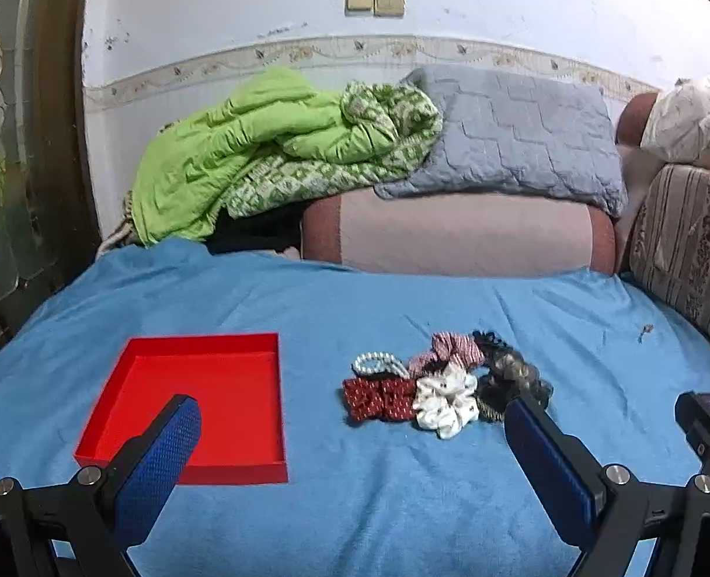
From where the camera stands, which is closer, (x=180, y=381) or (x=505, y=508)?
(x=505, y=508)

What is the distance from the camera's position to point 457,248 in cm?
78.0

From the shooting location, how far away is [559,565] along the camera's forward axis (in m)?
0.21

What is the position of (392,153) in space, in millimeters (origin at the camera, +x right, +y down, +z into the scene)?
(82, -299, 756)

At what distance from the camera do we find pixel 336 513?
28.3 centimetres

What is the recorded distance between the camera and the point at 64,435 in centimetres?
31.1

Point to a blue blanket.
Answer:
[386, 516]

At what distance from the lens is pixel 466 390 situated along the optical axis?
407 mm

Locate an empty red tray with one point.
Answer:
(205, 405)

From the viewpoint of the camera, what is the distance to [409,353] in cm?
51.9

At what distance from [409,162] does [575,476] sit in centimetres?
77.0

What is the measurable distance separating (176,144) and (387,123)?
548 millimetres

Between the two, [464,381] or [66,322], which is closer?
[464,381]

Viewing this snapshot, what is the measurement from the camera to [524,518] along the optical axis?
0.26 m

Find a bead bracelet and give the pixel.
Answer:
(379, 364)

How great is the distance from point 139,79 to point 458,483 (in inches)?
54.75

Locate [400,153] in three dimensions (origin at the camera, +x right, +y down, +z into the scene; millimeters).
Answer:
(101, -298, 753)

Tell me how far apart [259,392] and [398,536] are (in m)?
0.25

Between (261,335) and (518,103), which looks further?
(518,103)

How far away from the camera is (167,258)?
2.460ft
